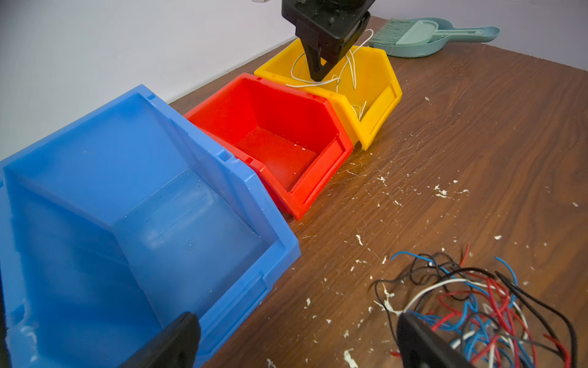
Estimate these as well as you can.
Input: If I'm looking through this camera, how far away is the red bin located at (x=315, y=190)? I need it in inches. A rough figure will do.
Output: 9 inches
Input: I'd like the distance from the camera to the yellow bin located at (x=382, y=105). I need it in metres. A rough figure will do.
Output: 0.29 metres
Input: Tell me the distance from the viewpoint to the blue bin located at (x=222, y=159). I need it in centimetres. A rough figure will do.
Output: 16 centimetres
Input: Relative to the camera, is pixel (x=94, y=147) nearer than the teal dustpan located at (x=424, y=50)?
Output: Yes
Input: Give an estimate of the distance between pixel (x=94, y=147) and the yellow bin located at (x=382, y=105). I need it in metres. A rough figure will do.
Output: 0.36 metres
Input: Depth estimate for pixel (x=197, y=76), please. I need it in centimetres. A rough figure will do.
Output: 48 centimetres
